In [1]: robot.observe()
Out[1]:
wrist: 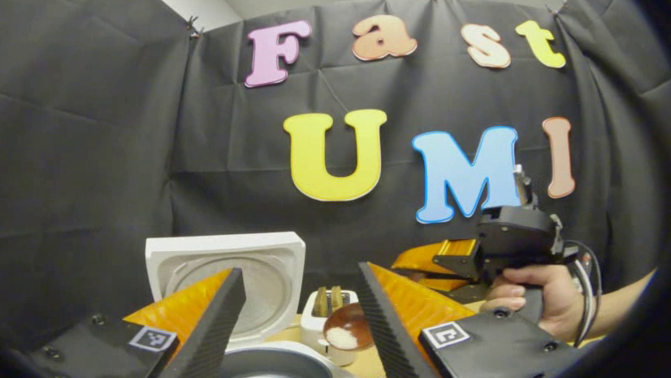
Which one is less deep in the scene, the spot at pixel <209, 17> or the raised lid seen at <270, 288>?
the raised lid seen at <270, 288>
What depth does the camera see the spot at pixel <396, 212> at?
0.784 metres
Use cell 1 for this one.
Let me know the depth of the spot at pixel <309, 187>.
0.820 metres
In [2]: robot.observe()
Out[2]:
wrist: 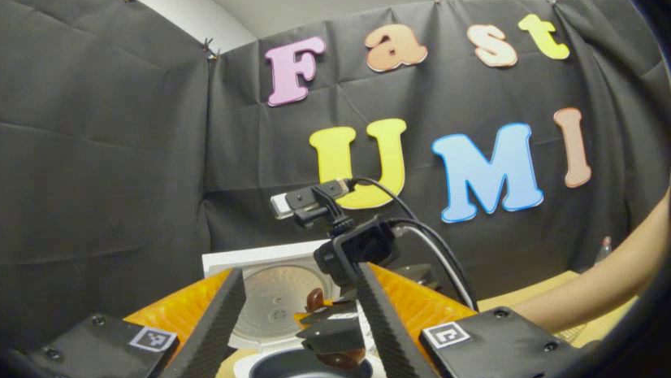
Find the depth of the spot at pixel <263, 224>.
0.929 metres
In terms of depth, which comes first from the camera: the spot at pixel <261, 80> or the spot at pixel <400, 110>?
the spot at pixel <400, 110>
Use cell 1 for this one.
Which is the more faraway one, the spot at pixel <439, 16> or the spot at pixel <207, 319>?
the spot at pixel <439, 16>
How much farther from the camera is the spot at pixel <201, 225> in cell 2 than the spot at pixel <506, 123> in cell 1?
0.231 metres
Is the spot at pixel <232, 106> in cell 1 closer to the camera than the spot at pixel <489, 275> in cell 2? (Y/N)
N
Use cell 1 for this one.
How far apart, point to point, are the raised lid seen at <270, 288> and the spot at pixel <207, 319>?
0.342 metres
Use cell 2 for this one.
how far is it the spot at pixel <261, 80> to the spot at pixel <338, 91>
0.363 metres
